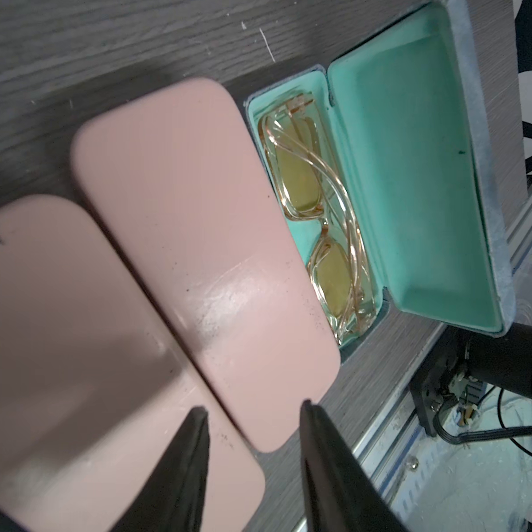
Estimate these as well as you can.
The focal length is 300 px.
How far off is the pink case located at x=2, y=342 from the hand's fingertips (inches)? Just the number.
3.0

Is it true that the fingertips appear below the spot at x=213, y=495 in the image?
no

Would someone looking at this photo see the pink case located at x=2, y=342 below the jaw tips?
no

